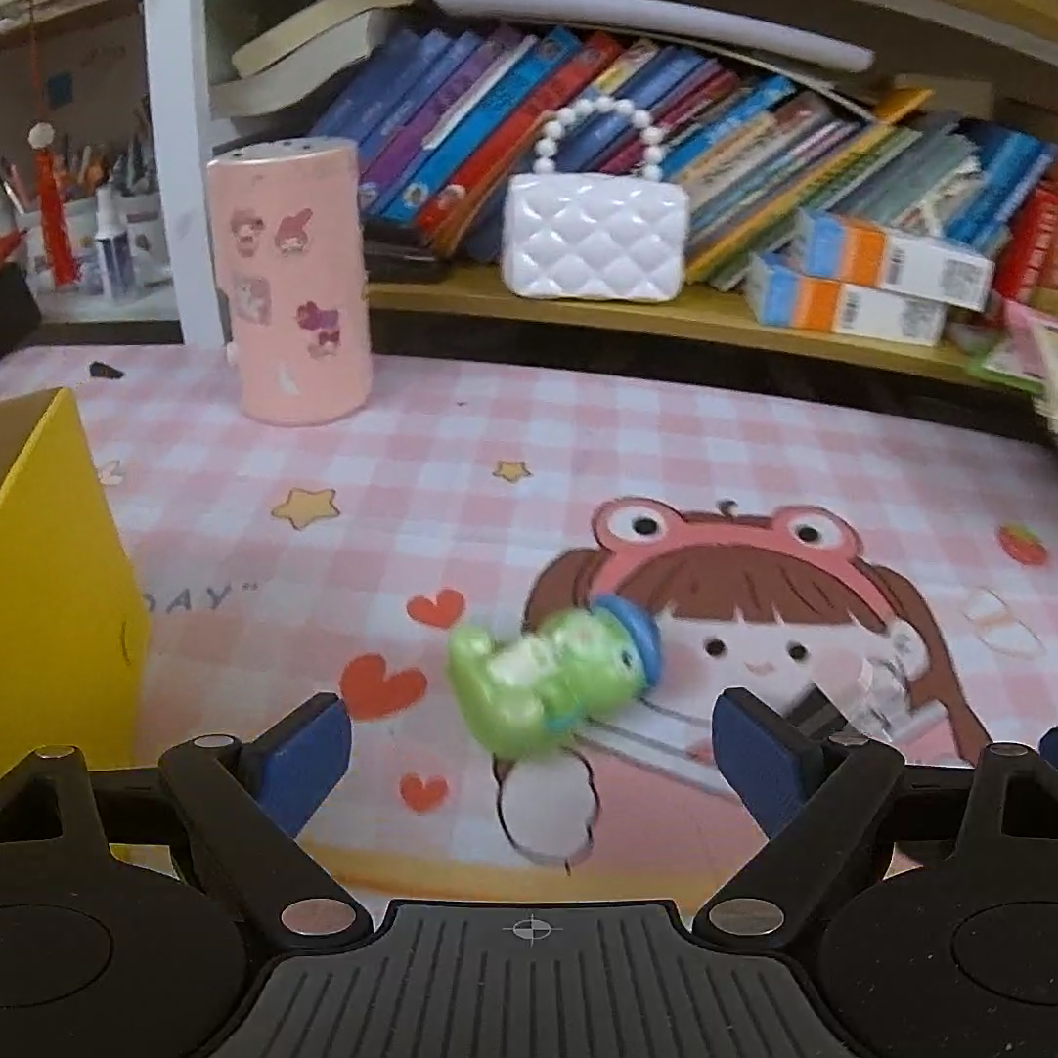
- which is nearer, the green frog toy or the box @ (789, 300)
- the green frog toy
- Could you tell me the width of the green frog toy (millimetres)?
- 41 mm
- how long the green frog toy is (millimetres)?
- 73 mm
